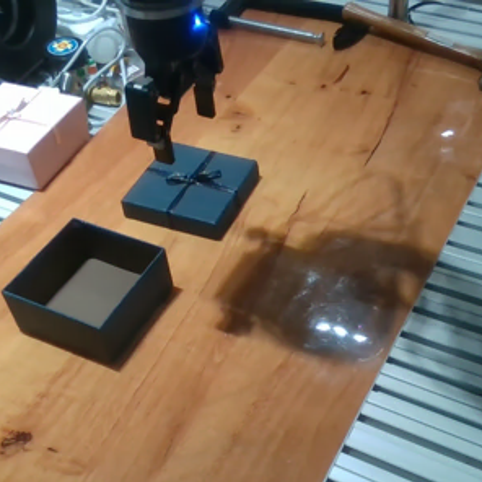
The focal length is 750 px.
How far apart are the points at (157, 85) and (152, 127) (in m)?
0.042
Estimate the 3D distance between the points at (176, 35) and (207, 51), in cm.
10.8
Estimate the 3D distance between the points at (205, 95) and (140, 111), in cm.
12.3
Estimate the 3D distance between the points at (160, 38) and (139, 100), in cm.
6.2
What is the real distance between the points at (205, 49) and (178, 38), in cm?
10.6
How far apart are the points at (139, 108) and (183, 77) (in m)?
0.057
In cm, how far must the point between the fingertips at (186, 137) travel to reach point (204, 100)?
4.9
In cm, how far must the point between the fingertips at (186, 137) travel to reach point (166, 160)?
5.1
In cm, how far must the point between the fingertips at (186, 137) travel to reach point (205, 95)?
5.3
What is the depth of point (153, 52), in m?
0.726
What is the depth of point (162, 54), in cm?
72.6
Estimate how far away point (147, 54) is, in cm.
73.0
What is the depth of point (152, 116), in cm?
74.5
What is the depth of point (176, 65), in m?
0.760
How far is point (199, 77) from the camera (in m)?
0.800
